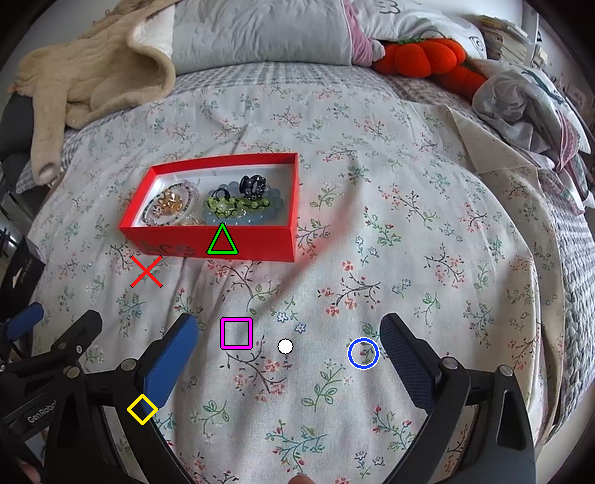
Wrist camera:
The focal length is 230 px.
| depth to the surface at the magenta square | 18 centimetres |
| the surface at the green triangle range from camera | 19 centimetres |
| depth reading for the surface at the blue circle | 17 centimetres |
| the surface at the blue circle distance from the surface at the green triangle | 16 centimetres |
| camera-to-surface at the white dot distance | 18 centimetres |
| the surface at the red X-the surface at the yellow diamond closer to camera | the surface at the yellow diamond |
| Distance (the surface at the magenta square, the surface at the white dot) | 4 centimetres |
